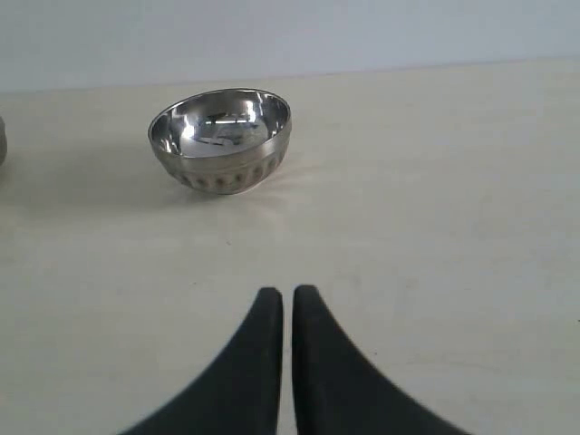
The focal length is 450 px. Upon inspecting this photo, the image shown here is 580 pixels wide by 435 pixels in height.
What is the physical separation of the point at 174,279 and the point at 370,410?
1.034ft

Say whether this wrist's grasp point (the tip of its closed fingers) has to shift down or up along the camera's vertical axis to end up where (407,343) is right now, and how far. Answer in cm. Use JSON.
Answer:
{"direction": "down", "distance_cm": 6.2}

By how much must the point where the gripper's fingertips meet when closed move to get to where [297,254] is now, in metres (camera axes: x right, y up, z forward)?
(0.008, -0.014, 0.248)

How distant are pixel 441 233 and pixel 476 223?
32 mm

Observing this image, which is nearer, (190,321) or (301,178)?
(190,321)

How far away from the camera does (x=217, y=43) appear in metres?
0.641

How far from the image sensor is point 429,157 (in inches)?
18.05

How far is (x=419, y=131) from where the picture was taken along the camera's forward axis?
50.1cm

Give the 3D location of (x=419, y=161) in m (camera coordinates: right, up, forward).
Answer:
(0.132, 0.038, 0.454)

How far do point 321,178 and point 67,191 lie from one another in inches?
10.65

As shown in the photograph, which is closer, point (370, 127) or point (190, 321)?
point (190, 321)

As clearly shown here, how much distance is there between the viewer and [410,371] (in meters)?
0.277

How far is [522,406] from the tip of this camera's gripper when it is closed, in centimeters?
20.6

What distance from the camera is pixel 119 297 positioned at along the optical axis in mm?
352

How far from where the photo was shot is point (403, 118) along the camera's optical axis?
0.529m

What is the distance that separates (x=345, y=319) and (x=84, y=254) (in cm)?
23.8

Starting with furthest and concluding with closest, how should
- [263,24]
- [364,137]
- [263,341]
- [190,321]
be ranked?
[263,24]
[364,137]
[190,321]
[263,341]

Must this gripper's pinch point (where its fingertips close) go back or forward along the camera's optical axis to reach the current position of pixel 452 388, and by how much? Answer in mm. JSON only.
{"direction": "forward", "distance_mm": 146}

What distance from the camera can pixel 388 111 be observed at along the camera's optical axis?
21.48 inches

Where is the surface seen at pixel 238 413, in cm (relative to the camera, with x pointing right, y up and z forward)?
(-0.7, -3.0, 6.3)

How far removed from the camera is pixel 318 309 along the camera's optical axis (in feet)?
0.334

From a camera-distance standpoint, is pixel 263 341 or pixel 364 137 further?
pixel 364 137

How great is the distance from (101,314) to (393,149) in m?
0.320

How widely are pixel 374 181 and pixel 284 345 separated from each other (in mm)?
353

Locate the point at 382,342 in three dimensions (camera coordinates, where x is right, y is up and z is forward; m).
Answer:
(0.062, -0.094, 0.295)

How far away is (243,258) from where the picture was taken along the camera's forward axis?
14.59 inches

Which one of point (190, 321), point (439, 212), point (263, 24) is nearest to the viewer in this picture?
point (190, 321)
